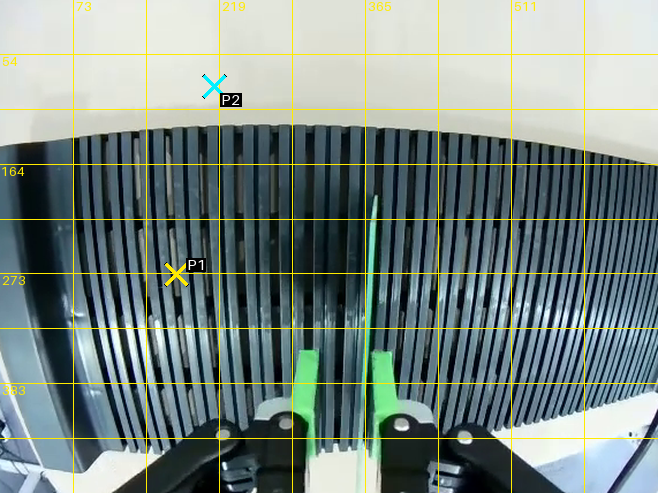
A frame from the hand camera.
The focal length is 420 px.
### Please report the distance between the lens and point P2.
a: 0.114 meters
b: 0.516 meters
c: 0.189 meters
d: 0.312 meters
c

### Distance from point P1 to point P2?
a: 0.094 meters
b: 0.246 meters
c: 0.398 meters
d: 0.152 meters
a

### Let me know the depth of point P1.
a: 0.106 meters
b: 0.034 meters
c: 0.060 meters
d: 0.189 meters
d

